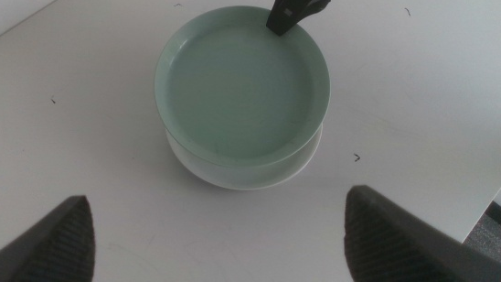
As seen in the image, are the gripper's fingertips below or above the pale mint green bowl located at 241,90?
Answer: Below.
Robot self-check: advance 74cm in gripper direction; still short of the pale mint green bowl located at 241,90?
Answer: No.
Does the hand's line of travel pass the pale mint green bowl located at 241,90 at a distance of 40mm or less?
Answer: No.
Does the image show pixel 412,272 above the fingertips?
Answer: No.
